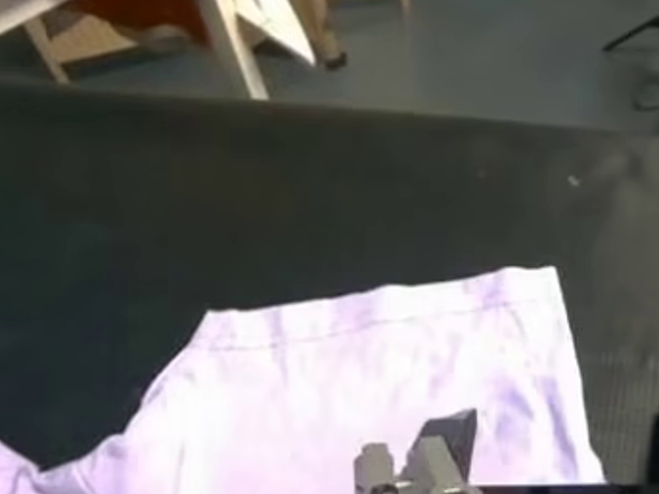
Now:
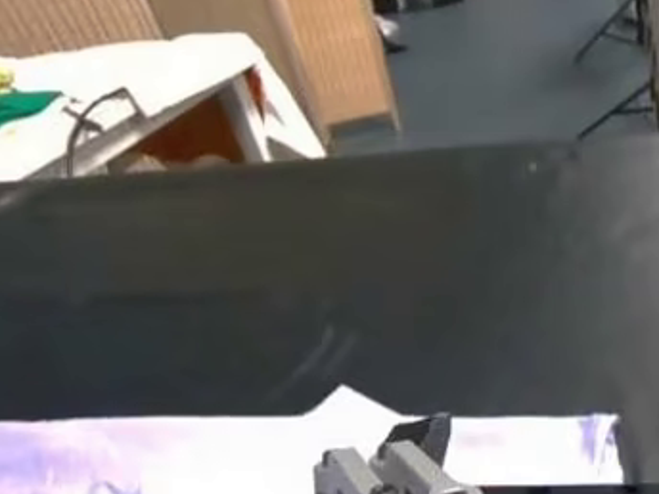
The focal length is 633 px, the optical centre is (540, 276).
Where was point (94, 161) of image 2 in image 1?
out of view
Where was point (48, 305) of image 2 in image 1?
out of view
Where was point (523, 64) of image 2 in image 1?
out of view
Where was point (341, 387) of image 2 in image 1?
out of view
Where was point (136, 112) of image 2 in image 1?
out of view
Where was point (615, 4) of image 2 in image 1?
out of view
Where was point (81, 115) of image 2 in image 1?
out of view
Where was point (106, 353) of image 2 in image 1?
out of view
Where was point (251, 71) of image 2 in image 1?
out of view
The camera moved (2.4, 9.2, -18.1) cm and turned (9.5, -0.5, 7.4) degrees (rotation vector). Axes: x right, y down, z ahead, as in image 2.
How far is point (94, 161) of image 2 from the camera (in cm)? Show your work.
Same point in image 1: out of view, so can't triangulate
Estimated depth ≈ 85.5 cm
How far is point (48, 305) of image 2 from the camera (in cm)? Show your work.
Same point in image 1: out of view, so can't triangulate
Estimated depth ≈ 45.4 cm
